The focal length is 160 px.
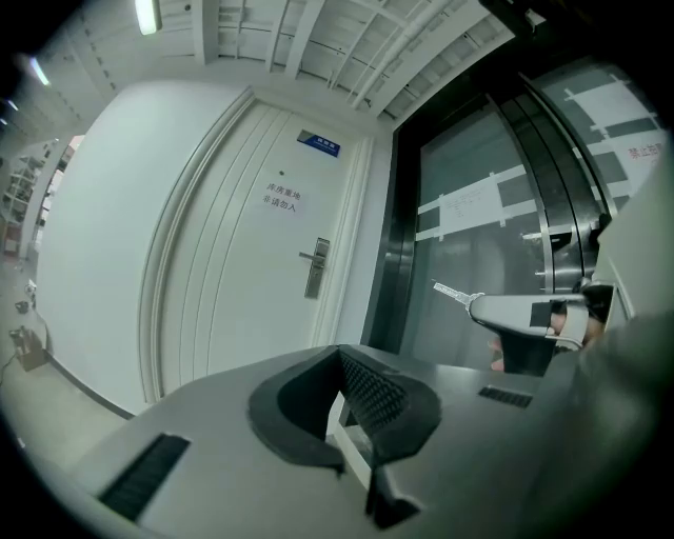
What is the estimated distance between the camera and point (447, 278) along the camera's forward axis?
658 mm

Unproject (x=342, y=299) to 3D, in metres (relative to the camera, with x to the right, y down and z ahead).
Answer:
(0.020, 0.167, 0.849)

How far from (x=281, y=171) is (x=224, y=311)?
813mm

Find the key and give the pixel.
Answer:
(452, 295)

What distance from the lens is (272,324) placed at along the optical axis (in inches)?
29.60

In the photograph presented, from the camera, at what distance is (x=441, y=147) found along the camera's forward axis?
787mm

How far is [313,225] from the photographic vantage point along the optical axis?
2.820 ft

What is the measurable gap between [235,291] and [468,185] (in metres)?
1.263

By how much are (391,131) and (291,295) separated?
160.8 cm

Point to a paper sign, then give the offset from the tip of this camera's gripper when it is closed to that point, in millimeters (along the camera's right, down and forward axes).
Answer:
[281, 198], offset (-320, -437, 686)

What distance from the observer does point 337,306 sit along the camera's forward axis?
83.6 centimetres

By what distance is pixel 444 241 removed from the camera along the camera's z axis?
705 millimetres

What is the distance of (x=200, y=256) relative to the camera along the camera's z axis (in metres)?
0.632

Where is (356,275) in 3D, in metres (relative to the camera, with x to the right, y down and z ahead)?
(0.100, 0.038, 0.907)

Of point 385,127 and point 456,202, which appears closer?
point 456,202

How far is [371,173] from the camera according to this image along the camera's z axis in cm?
99.7

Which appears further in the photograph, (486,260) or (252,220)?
(252,220)

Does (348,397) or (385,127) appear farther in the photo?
(385,127)

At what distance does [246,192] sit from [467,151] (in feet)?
4.023
